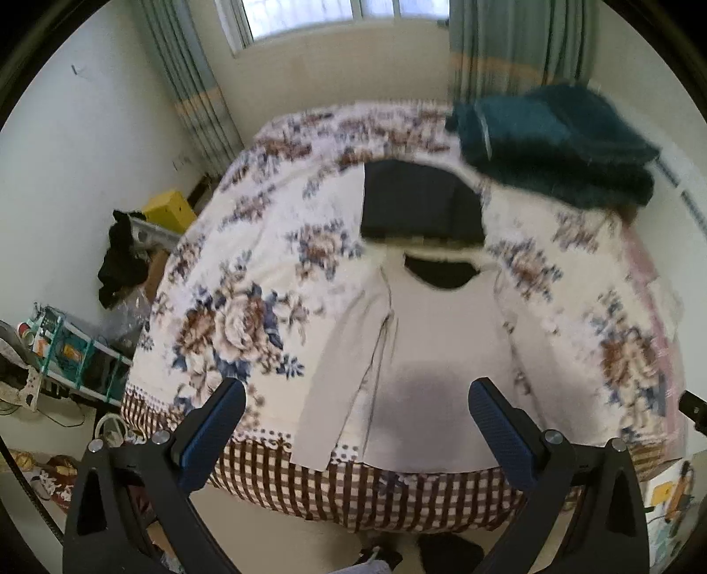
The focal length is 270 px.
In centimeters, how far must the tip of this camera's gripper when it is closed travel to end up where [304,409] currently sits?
43.8

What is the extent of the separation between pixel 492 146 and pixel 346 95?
1.139 m

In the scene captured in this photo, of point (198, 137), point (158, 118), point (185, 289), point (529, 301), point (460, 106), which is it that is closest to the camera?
point (529, 301)

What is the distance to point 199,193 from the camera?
5.946ft

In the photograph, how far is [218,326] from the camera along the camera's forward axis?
0.638 meters

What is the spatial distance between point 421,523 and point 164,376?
721mm

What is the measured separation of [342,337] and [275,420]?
0.757 ft

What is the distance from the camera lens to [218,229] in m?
0.837

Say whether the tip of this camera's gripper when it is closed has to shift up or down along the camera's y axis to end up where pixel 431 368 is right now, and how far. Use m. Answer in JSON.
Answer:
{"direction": "down", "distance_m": 0.108}

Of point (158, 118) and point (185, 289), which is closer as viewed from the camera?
point (185, 289)

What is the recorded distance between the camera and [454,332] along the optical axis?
0.563 meters

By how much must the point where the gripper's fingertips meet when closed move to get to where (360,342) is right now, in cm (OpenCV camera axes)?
(1.0, 5.9, 44.5)

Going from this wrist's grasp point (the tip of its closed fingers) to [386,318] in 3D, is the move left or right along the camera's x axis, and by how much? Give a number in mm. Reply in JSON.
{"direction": "right", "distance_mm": 67}

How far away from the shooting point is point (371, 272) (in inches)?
26.30

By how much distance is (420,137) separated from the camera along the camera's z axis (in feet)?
3.150

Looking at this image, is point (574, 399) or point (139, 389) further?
point (139, 389)

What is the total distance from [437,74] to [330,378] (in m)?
1.686

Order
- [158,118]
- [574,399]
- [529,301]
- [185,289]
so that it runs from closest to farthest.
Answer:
[574,399], [529,301], [185,289], [158,118]

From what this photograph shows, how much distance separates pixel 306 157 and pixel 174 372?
0.908m

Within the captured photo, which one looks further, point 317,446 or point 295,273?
point 295,273

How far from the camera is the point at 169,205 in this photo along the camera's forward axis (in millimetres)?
1270

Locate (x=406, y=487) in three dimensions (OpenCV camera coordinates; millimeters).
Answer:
(94, 354, 411)

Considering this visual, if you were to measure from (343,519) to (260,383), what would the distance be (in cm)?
34.6

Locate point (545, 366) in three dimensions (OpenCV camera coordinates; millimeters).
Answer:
(429, 154, 493)

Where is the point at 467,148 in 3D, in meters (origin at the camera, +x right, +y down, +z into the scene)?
(0.392, -0.529, 0.791)

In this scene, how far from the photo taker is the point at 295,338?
598 millimetres

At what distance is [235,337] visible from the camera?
616 millimetres
